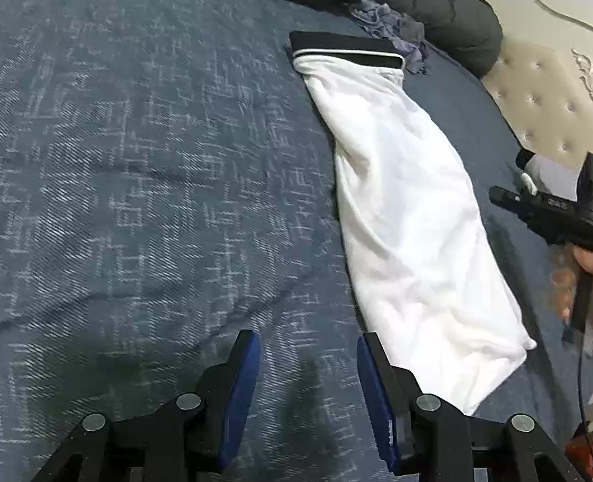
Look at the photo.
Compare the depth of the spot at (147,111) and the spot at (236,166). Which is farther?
The spot at (236,166).
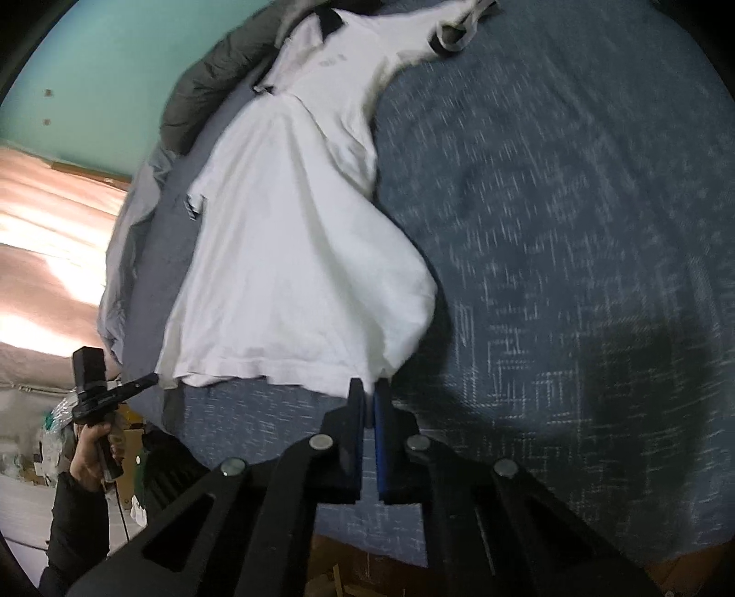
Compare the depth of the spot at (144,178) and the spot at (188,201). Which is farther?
The spot at (144,178).
